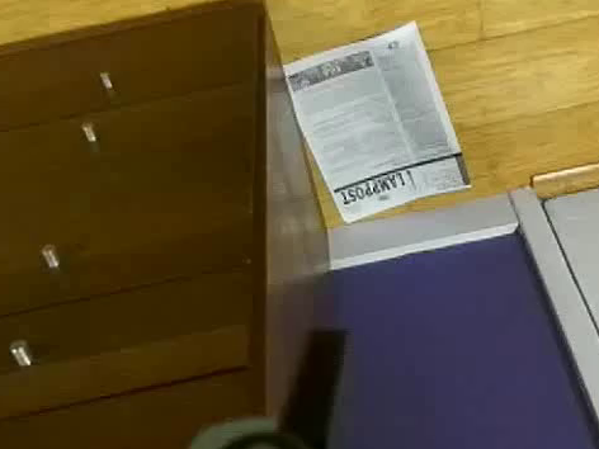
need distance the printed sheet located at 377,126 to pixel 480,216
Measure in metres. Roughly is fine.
approximately 0.22 m

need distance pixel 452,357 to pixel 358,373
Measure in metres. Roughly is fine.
approximately 0.13 m

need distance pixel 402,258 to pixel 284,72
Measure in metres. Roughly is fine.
approximately 0.33 m

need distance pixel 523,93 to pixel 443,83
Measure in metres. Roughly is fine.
approximately 0.12 m

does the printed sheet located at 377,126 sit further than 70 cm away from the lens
yes

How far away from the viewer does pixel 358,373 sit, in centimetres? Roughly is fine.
approximately 124 cm

